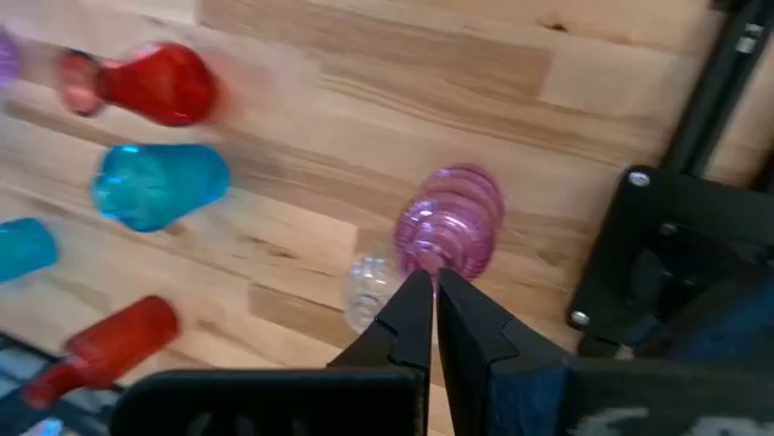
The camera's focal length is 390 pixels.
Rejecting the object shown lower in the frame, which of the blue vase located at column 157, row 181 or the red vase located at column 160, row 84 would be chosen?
the red vase
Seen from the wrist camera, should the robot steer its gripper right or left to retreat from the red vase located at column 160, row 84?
right
